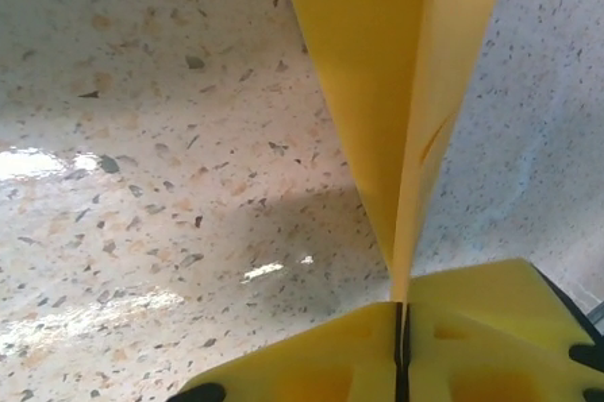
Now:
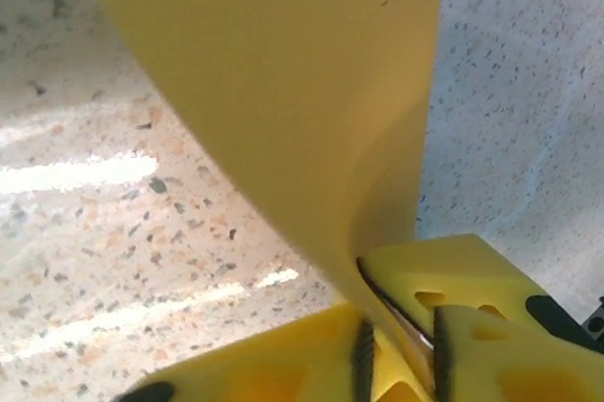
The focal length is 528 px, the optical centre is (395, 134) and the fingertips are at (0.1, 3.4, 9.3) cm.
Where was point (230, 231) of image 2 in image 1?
[196, 218]
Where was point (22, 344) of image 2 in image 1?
out of view
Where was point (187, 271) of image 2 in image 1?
[147, 263]
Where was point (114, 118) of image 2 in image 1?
[50, 84]
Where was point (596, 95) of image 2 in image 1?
[593, 79]
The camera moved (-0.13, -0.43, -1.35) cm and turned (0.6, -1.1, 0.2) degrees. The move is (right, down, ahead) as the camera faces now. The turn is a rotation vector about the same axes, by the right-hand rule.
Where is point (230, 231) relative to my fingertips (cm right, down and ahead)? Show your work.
Same point in image 1: (196, 218)
Lens distortion: small
With the camera's turn undone = (196, 218) rotated by (-0.6, 1.1, -0.2) degrees = (207, 224)
Parallax in x = 207 − 230 = -23 px
Pixels from centre = 207 − 395 = -188 px
Depth = (focal length × move right − pixels from centre × move ahead) ÷ parallax = (528 × (-0.13) − (-188) × (-1.35)) ÷ (-23) = (-68.64 − 253.8) ÷ (-23) = -322.44 ÷ (-23) = 14.0 cm
Right of the camera = (x − centre x) × depth ÷ focal length = (230 − 395) × 14.0 ÷ 528 = -4.4 cm
Down from the camera = (y − centre y) × depth ÷ focal length = (231 − 134) × 14.0 ÷ 528 = 2.6 cm
From the fingertips = (right, down, depth) − fingertips = (-4.4, 2.6, 14.0) − (0.1, 3.4, 9.3) = (-4.5, -0.8, 4.7) cm
Would the fingertips close on that exact spot? no
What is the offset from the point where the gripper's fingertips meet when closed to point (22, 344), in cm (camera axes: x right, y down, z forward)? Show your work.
Same point in image 1: out of view, so can't triangulate
Estimated depth ≈ 11.5 cm
Right of the camera ≈ -8.3 cm
Down from the camera ≈ 4.7 cm
From the fingertips = (right, down, depth) − fingertips = (-8.3, 4.7, 11.5) − (0.1, 3.4, 9.3) = (-8.4, 1.3, 2.2) cm
Would the fingertips close on that exact spot? no
